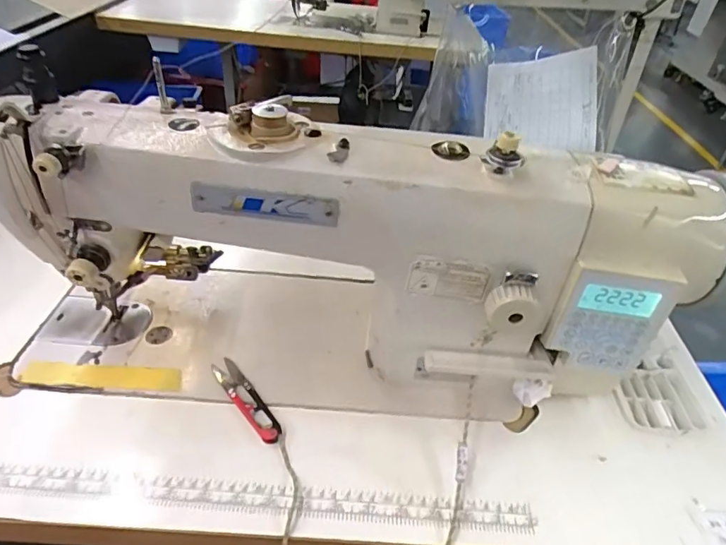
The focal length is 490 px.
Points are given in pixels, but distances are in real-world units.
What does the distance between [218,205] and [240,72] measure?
65.94 inches

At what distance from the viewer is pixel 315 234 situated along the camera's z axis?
37.0 cm

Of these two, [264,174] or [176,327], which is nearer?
[264,174]

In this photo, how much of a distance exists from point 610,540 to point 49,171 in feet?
1.59

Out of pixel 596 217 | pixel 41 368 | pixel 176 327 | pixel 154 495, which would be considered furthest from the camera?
pixel 176 327

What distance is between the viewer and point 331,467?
0.40 m

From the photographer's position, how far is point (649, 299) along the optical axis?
361mm

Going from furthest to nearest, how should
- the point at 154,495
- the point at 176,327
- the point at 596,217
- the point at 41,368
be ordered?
the point at 176,327 → the point at 41,368 → the point at 154,495 → the point at 596,217

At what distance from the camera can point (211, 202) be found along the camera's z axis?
0.36m

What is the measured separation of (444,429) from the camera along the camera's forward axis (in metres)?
0.43

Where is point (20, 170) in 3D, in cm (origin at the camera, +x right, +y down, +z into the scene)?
(-24.0, -7.2, 35.3)

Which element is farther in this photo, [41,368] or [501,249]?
[41,368]

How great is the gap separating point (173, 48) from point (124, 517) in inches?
57.09

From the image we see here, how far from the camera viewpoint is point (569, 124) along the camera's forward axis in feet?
2.00

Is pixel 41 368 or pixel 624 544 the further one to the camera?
pixel 41 368

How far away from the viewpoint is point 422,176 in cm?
34.9

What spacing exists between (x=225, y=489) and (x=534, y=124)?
0.56 m

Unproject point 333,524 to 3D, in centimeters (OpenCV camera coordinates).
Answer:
(-2.2, 19.0, 36.8)

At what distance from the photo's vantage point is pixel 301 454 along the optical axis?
16.21 inches

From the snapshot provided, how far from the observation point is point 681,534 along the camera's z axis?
36.6 centimetres

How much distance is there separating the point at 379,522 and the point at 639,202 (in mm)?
309

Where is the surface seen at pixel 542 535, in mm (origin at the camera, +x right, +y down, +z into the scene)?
(138, 200, 365)

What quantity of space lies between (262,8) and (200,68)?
0.31 m
